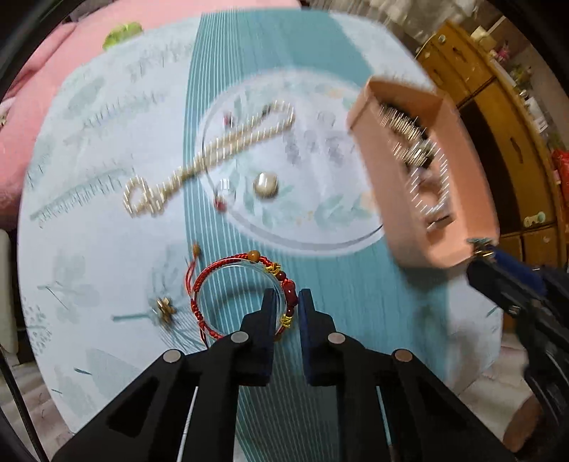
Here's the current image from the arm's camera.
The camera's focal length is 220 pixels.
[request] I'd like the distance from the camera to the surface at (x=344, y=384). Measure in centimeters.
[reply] Estimated at 5.7 cm.
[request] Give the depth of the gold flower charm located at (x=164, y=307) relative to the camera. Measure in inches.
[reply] Depth: 5.9 in.
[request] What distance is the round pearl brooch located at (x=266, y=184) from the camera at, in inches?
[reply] About 6.8 in from the camera.
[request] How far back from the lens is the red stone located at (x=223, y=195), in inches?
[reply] Its depth is about 6.6 in.
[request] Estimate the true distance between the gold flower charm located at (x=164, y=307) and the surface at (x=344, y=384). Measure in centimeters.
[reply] Close to 14.8 cm.
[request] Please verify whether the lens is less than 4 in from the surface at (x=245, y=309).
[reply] no
